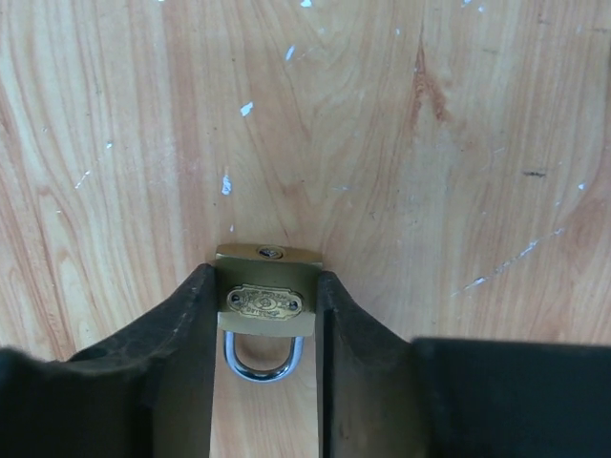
how much farther the surface at (543,220) is than the surface at (408,30) = 26mm
camera depth of the surface at (425,81) = 127mm
the surface at (426,195) z-depth = 141mm
dist the surface at (425,81) to the surface at (543,220) = 66mm
depth at the surface at (397,301) = 158mm
